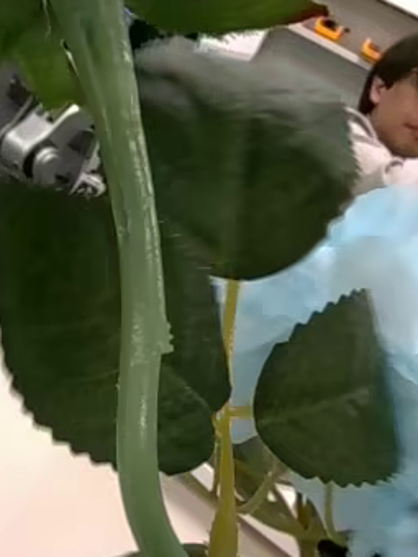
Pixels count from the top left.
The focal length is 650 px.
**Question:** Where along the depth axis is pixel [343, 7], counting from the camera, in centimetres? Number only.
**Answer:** 533

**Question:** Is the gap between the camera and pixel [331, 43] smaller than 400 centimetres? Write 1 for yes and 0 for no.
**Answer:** 0

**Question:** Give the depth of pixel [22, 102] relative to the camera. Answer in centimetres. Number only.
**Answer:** 488

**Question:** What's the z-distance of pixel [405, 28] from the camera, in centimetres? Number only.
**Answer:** 520

